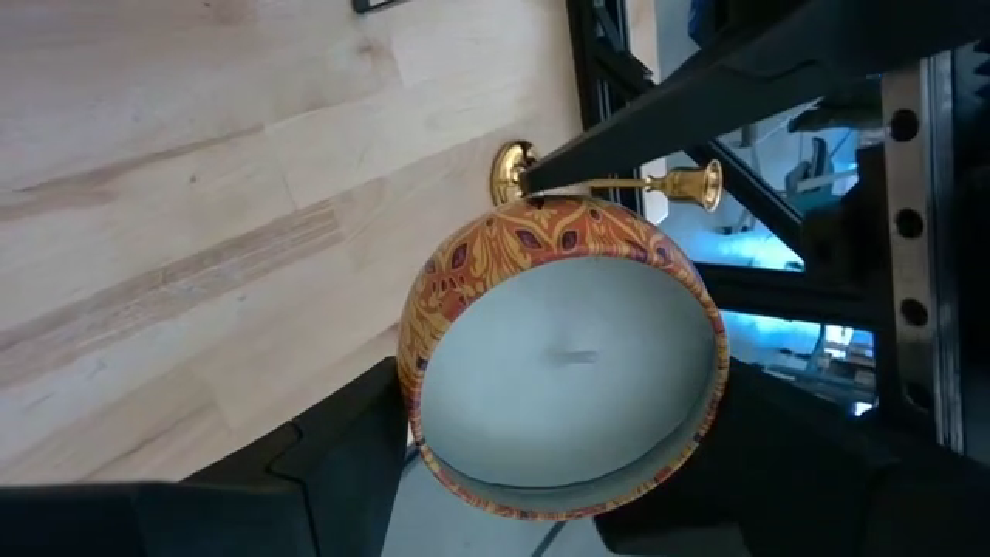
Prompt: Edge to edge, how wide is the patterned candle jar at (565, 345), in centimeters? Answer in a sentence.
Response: Side to side, the width of the patterned candle jar at (565, 345) is about 5.5 centimeters.

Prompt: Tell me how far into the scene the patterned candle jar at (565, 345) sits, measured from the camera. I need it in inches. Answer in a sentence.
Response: The patterned candle jar at (565, 345) is at a depth of 3.6 inches.

